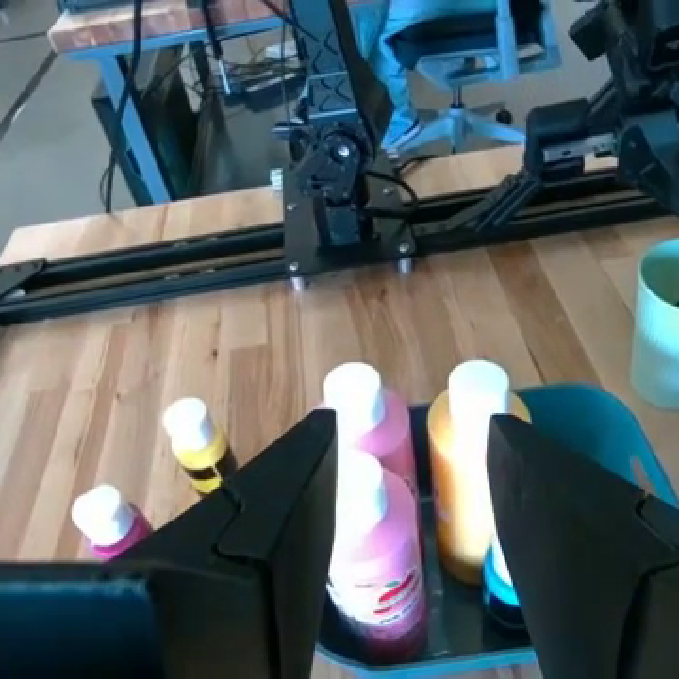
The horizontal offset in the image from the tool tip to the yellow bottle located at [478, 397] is 4.1 cm right.
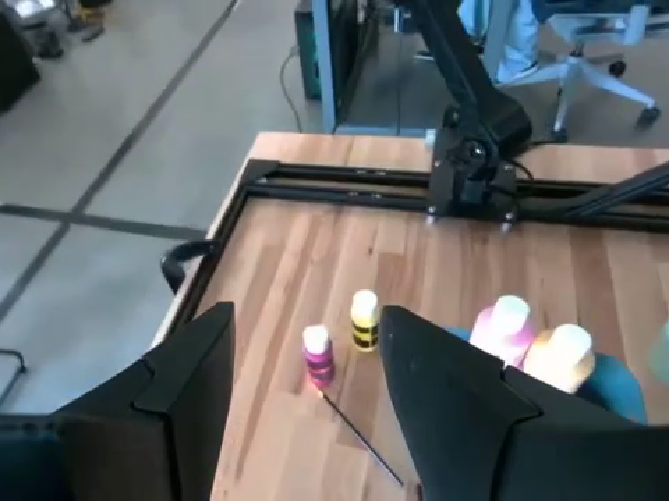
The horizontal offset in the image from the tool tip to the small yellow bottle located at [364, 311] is 9.7 cm right.
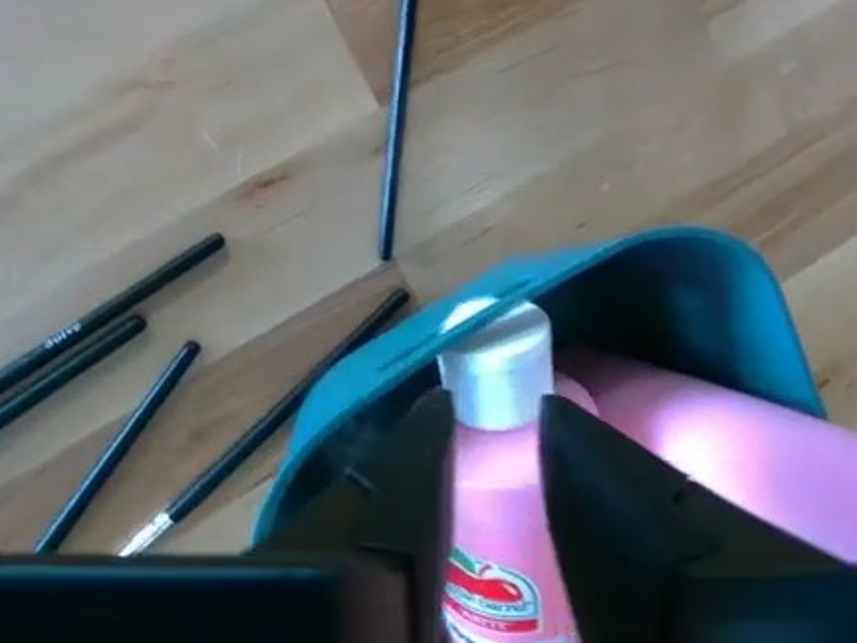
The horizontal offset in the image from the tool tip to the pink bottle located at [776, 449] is 5.6 cm right.
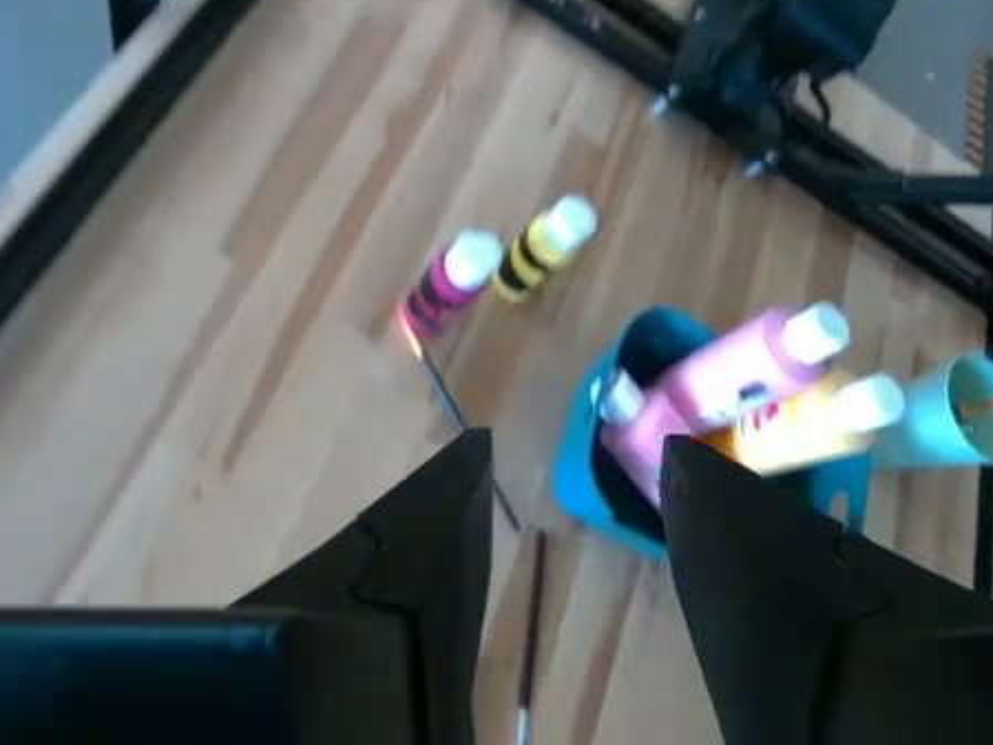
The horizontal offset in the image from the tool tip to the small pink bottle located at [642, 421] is 6.4 cm right.
